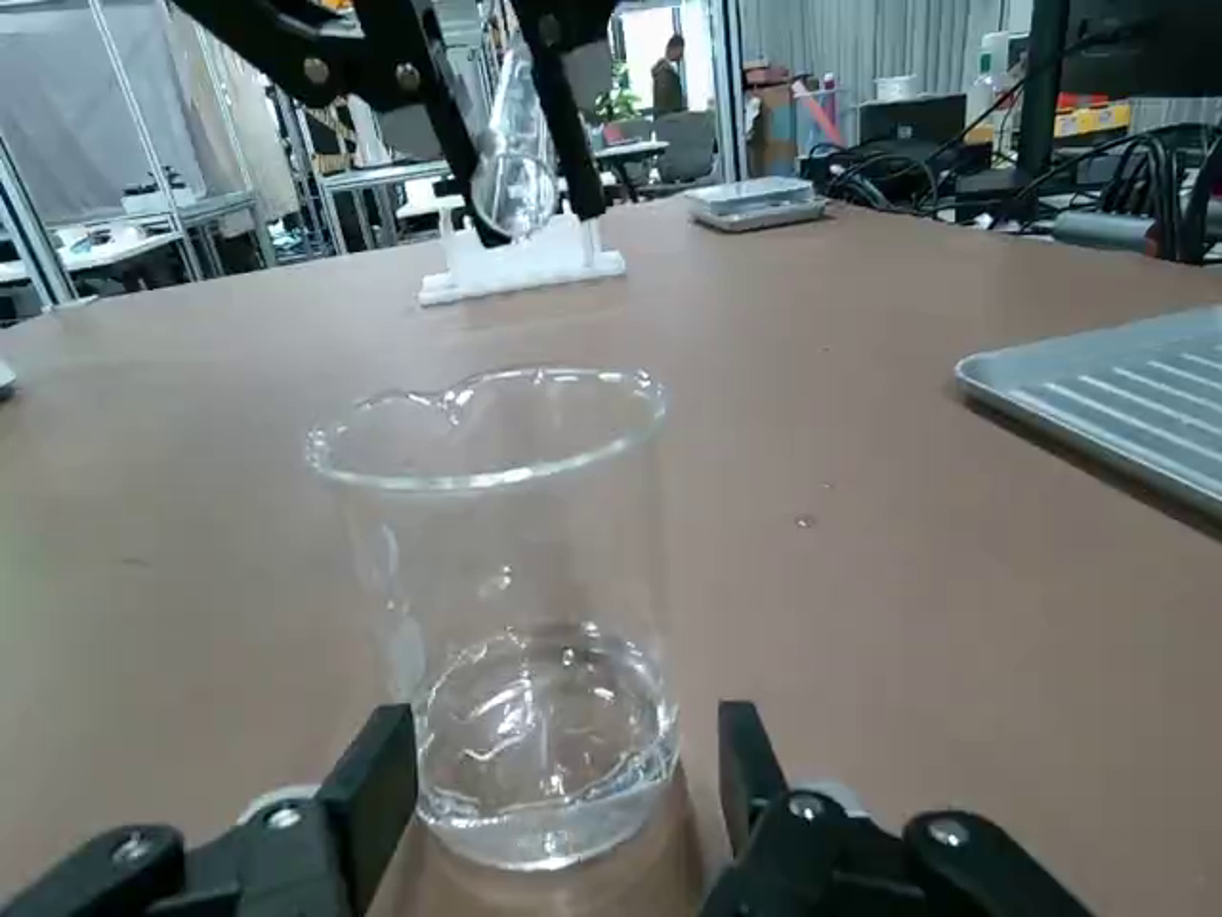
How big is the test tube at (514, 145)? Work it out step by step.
Actual size ≈ 7.0 cm
Edges: (514, 42), (514, 237)
Size in pixels = 237 - 42 = 195 px
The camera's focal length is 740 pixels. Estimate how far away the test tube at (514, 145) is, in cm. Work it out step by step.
Distance = focal length × actual size / size in pixels = 740 × 7.0 / 195 = 26.6 cm
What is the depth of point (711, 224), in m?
0.985
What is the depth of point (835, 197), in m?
1.064
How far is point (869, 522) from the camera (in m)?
0.284
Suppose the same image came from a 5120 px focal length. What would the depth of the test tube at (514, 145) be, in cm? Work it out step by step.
Distance = focal length × actual size / size in pixels = 5120 × 7.0 / 195 = 183.8 cm
